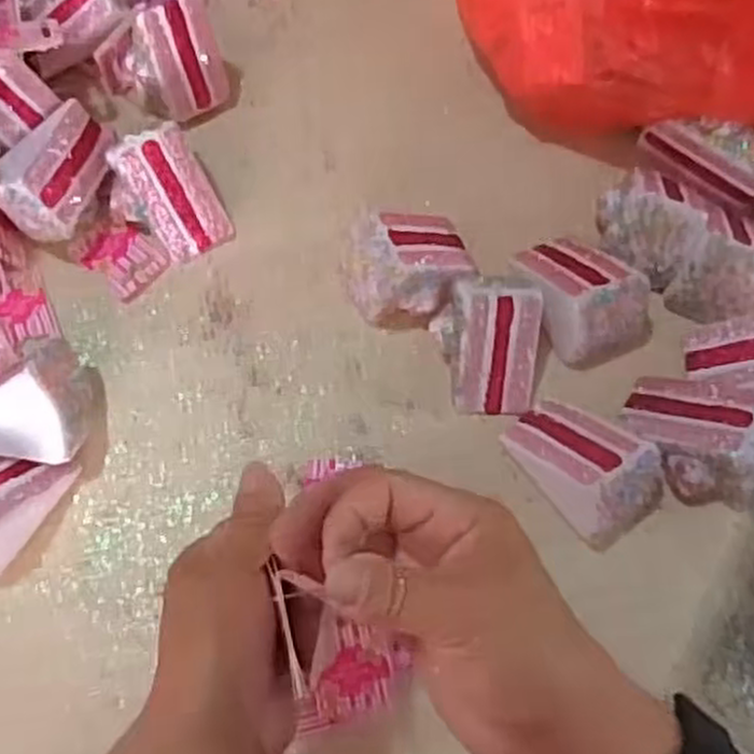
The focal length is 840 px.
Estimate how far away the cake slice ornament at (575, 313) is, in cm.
54.8
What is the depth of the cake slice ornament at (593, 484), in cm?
50.9
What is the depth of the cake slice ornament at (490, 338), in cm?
53.2
